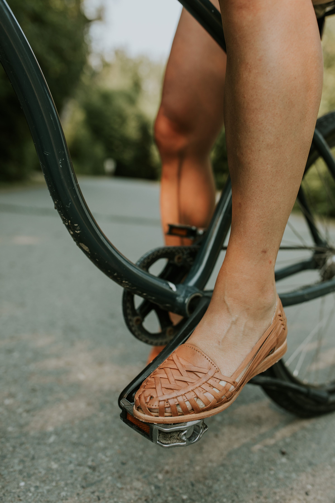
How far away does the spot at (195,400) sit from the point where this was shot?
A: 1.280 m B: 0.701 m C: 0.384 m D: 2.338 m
B
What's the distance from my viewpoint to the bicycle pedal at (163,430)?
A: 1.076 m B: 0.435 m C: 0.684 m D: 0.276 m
C
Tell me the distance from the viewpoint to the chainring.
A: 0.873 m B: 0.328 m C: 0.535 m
A
